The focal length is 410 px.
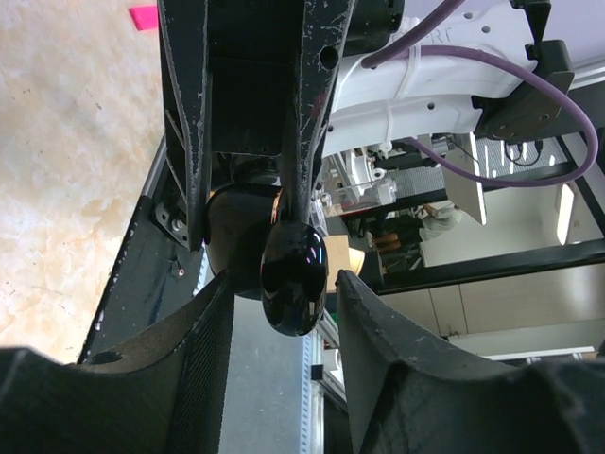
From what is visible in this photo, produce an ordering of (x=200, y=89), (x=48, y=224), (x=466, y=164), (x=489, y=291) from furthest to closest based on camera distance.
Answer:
(x=489, y=291)
(x=466, y=164)
(x=48, y=224)
(x=200, y=89)

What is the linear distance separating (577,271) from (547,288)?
0.311 m

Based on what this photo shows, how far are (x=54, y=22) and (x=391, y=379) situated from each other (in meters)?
0.427

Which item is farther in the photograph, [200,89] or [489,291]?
[489,291]

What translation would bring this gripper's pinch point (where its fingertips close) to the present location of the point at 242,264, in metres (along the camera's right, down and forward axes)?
(-0.016, -0.006, 0.001)

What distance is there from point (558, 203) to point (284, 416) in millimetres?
4713

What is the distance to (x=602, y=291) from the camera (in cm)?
413.8

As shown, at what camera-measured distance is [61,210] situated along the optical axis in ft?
1.068

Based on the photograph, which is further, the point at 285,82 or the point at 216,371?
the point at 285,82

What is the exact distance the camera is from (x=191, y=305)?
110 millimetres

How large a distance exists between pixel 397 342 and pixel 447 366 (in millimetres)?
16

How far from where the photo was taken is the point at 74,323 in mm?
315

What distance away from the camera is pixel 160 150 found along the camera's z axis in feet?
1.537

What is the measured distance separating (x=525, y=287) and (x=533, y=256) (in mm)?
320

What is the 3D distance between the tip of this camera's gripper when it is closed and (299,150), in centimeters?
5.0

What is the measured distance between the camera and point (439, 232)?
15.121 ft

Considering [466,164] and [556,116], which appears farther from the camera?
[466,164]

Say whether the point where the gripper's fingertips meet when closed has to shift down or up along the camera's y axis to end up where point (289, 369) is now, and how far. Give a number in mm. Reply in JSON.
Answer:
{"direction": "down", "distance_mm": 222}

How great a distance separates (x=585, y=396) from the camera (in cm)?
3.3

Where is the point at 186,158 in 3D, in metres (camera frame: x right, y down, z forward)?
(-0.044, -0.026, 0.154)

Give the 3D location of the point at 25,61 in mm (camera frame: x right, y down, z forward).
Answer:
(-225, -133, 318)

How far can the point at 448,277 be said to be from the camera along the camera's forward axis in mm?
4298

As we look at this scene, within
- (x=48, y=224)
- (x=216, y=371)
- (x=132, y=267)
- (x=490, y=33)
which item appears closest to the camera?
(x=216, y=371)

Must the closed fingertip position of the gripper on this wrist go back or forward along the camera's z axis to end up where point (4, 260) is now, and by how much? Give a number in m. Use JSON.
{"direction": "forward", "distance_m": 0.123}

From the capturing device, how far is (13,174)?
290mm

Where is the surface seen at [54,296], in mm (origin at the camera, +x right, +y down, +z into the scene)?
(-190, 53, 303)

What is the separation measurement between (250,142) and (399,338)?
147 mm
